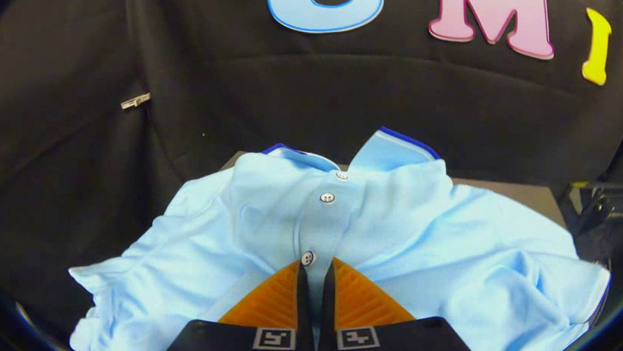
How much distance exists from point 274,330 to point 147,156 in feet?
3.26

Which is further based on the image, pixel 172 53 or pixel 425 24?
pixel 172 53

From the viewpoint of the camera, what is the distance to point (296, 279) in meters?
0.13

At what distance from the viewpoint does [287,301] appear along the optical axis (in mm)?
105

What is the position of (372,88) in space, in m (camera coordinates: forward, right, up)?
(0.594, 0.160, 0.260)

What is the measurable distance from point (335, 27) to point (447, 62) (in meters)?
0.30

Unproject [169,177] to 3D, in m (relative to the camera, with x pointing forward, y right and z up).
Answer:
(0.934, -0.616, -0.021)

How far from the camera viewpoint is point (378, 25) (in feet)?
1.53

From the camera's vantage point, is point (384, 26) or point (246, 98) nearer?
point (384, 26)

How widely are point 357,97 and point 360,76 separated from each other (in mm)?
68

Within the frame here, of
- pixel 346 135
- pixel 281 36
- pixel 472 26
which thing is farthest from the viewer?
pixel 346 135

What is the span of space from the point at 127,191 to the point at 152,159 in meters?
0.19

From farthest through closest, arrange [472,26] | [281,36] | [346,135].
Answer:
[346,135] > [281,36] > [472,26]

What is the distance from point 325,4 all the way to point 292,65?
218 mm

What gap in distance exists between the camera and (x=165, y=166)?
0.91 meters

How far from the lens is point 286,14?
1.636 feet

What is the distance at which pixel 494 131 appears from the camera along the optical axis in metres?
0.56

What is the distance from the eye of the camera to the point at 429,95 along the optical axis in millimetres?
558

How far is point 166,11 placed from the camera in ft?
1.75

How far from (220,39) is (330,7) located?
1.154 feet

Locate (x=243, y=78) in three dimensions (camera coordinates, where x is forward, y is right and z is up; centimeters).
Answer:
(67.7, -21.2, 33.5)

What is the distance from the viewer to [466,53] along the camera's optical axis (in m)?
0.44

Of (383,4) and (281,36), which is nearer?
(383,4)
